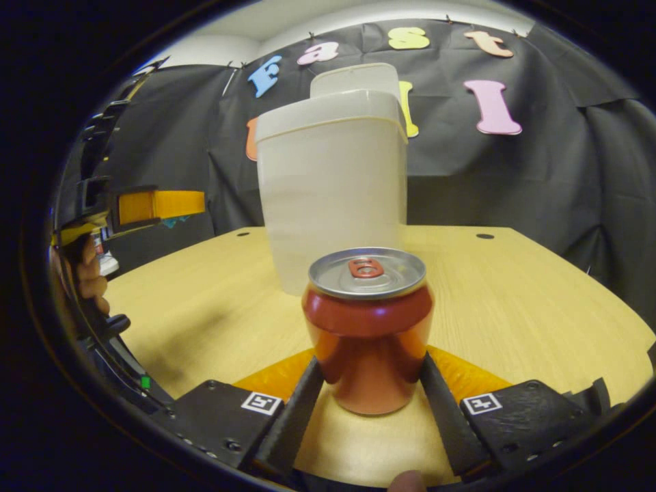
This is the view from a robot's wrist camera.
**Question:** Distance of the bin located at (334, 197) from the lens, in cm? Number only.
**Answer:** 25.2

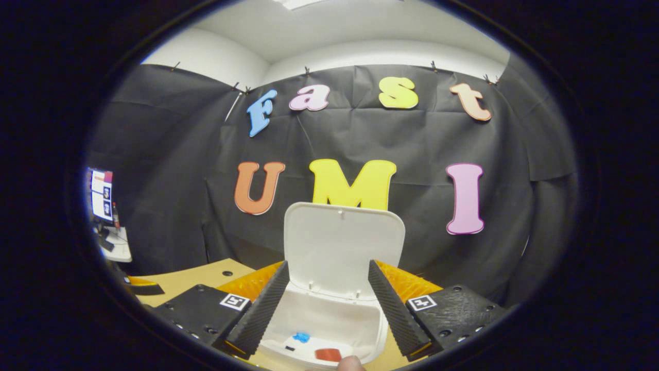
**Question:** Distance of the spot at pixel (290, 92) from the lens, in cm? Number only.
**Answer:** 83.3

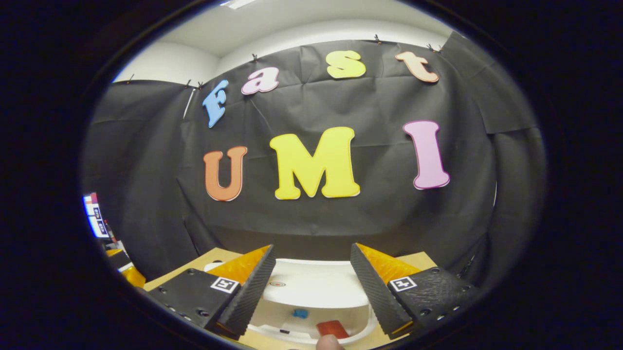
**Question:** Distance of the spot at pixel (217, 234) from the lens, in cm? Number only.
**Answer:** 74.7

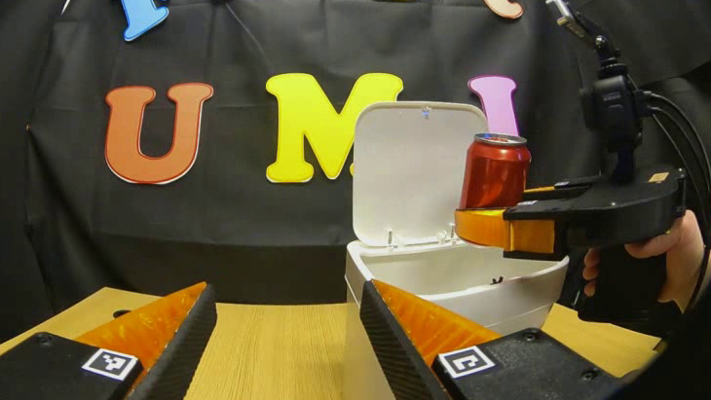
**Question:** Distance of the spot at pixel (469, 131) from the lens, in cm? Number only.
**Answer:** 37.1

